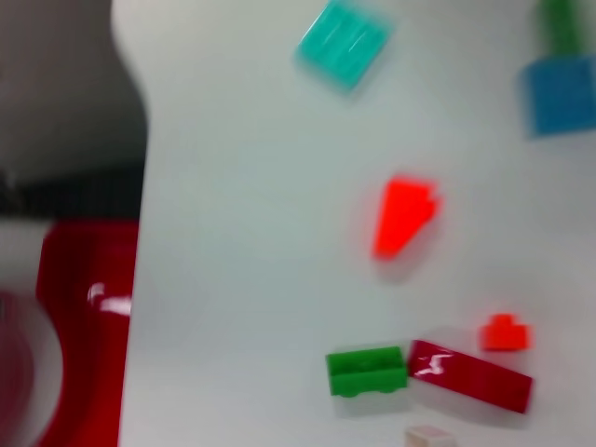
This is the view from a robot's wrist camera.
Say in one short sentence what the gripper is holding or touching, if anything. No gripper fingers are clearly visible, and nothing is seen being held or touched.
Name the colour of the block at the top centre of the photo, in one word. Turquoise
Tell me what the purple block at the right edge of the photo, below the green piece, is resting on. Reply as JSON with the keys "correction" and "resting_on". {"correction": "The block at the right edge below the green piece is blue, not purple.", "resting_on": "a white surface"}
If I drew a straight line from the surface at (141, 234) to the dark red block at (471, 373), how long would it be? They're about 15.2 centimetres apart.
